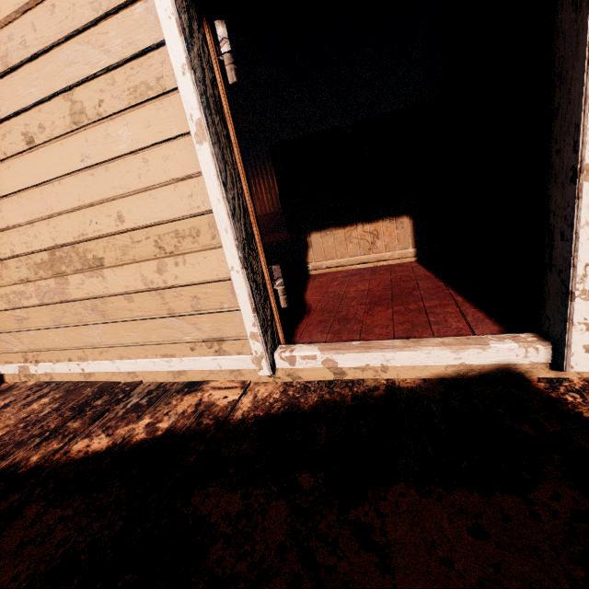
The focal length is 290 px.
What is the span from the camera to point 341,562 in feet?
3.13

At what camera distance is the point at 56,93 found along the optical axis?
1.79 meters

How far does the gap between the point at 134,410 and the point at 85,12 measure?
239 centimetres

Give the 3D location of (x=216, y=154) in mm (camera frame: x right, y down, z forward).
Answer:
(-414, -747, 1567)

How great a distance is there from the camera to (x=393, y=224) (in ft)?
12.4

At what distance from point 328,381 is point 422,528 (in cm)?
97

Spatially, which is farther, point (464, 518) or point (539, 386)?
point (539, 386)

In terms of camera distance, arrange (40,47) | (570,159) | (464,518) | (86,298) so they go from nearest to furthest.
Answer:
(464,518) → (570,159) → (40,47) → (86,298)

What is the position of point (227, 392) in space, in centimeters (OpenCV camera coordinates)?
(-46, 67, 203)

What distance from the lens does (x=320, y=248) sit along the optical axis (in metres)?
4.15

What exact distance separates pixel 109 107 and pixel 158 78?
38 centimetres

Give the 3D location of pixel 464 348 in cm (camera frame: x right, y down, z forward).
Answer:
(93, 30, 162)

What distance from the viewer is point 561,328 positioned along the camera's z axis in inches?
55.1

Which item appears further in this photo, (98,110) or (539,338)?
(98,110)

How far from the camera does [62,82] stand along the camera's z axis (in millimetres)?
1750

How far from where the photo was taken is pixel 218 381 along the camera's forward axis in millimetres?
2186

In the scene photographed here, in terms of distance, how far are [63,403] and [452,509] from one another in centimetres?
275

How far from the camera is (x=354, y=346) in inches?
73.2

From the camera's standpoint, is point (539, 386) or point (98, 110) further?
point (98, 110)

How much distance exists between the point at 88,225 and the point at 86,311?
2.42ft

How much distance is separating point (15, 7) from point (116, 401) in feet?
8.23

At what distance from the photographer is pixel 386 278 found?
3.37m

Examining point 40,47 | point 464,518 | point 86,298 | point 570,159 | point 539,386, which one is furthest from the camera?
point 86,298
